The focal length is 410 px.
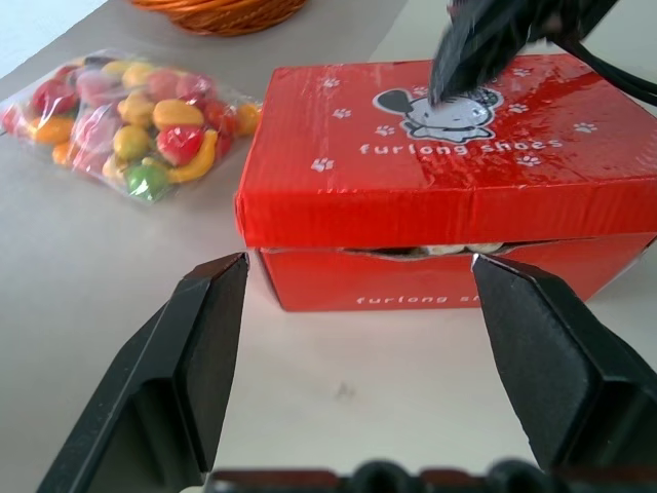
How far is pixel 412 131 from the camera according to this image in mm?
189

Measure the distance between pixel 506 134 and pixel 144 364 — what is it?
179mm

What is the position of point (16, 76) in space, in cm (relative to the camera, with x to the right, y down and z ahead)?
(-28.7, -15.9, 36.4)

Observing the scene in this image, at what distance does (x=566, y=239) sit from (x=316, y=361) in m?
0.138

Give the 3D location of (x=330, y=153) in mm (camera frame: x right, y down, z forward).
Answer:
(0, -42, 180)

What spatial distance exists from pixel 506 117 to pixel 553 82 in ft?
0.166

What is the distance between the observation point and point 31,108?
0.267 meters

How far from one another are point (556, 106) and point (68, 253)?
0.304 metres

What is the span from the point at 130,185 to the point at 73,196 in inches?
2.92

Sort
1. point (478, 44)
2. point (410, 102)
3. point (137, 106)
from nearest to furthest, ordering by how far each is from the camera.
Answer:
1. point (478, 44)
2. point (410, 102)
3. point (137, 106)

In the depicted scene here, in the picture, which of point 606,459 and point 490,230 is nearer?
point 606,459

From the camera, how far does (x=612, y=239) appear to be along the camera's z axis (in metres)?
0.179

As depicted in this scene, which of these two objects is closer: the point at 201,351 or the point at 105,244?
the point at 201,351

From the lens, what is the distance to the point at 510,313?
0.273 ft

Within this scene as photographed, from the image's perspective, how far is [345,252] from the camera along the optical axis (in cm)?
18.1

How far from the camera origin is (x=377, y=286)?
208mm

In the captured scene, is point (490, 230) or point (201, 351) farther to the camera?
point (490, 230)

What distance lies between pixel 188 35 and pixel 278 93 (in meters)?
0.227

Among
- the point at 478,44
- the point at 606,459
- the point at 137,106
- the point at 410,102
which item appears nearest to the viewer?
the point at 606,459

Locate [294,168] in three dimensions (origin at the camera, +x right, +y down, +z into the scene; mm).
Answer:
(-15, -34, 172)

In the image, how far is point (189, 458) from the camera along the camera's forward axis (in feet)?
0.219

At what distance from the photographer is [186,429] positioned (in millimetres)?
64

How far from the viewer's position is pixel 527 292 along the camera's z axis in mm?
76
